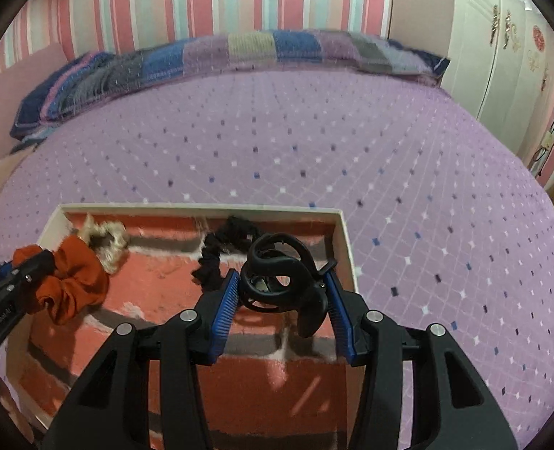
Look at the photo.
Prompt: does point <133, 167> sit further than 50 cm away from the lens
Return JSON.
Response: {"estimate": false}

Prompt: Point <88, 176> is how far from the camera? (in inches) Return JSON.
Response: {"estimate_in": 10}

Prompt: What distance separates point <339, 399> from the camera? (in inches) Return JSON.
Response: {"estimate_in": 4}

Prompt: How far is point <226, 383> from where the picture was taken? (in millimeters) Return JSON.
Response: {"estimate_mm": 121}

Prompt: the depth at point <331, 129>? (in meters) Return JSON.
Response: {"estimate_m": 0.33}

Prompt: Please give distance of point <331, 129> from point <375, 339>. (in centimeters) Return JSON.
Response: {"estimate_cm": 33}

